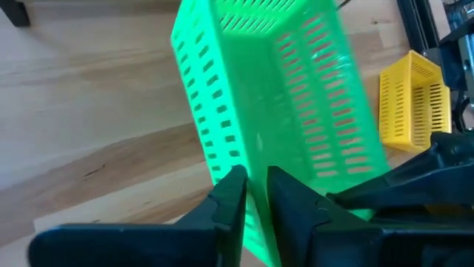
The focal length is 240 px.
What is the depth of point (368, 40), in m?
0.42
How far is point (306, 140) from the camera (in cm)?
23.1
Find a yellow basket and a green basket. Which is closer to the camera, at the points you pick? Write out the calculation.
Yellow basket: pixel (418, 77), depth ≈ 42.0 cm
Green basket: pixel (280, 107), depth ≈ 23.0 cm
Comparison: 23.0 < 42.0
Closer: green basket
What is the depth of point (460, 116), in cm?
45.5
